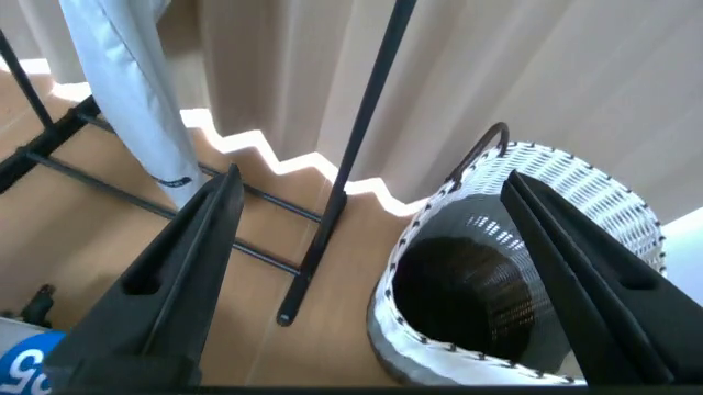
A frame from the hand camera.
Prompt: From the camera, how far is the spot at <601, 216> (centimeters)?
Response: 67.5 centimeters

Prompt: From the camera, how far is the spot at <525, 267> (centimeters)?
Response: 82.3 centimeters

